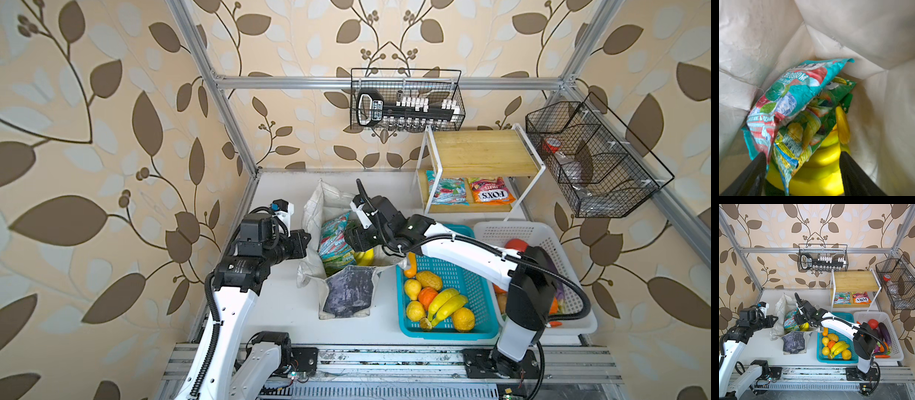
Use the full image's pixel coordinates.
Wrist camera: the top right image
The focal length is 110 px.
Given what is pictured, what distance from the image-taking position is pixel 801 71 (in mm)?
137

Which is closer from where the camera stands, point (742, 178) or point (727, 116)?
point (742, 178)

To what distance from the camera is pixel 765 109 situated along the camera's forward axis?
123 mm

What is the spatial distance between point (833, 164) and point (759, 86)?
15.6 cm

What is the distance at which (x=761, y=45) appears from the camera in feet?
0.37

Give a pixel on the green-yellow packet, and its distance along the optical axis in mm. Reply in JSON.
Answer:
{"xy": [800, 135], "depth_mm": 148}

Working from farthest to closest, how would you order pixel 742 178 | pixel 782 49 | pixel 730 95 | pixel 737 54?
1. pixel 782 49
2. pixel 730 95
3. pixel 737 54
4. pixel 742 178

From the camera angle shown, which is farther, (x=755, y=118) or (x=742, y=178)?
(x=755, y=118)

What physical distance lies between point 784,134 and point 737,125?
7.1 cm

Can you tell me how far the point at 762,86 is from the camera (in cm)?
15.2

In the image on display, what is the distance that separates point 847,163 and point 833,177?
3.83 inches

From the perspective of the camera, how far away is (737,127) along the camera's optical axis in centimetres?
14.9

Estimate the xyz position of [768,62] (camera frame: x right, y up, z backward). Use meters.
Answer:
(-0.063, 0.043, -0.136)

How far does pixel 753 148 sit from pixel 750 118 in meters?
0.04

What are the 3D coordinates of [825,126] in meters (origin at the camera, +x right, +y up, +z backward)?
(0.011, -0.038, -0.163)

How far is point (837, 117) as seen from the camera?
14.6cm

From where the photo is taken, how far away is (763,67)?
0.434 ft

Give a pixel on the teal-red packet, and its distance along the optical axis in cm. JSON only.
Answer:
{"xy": [787, 100], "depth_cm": 11.8}

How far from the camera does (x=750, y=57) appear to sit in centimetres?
11.1
